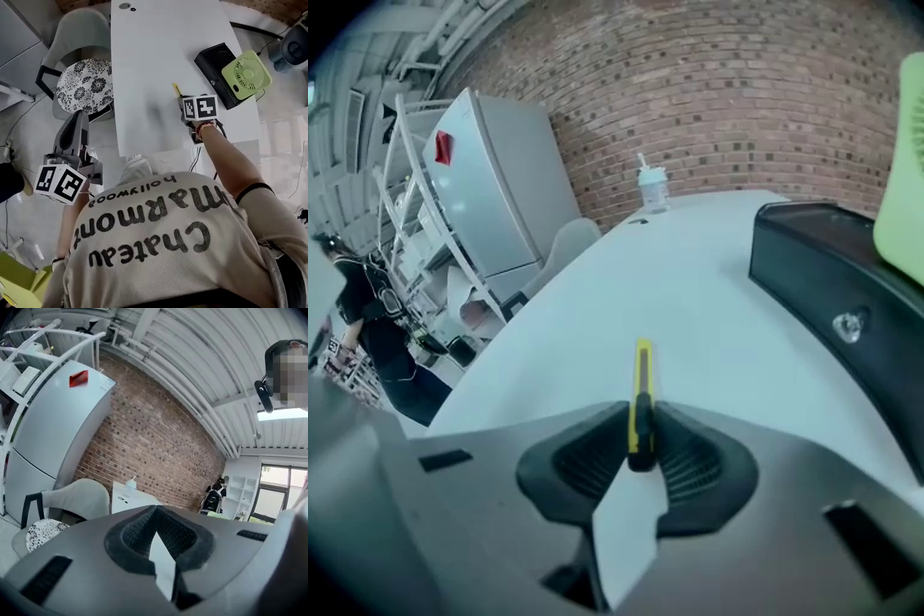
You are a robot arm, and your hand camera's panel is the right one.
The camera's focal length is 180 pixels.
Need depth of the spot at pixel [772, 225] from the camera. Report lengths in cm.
About 11.7 centimeters

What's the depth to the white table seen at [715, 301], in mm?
About 170 millimeters

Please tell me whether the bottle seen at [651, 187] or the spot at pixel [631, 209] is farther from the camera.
The spot at pixel [631, 209]

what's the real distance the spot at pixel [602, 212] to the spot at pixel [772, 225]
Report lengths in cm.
About 123.7 centimeters

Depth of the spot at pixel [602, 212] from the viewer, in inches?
About 46.6 inches

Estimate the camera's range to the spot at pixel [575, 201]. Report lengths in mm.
About 1114 millimeters

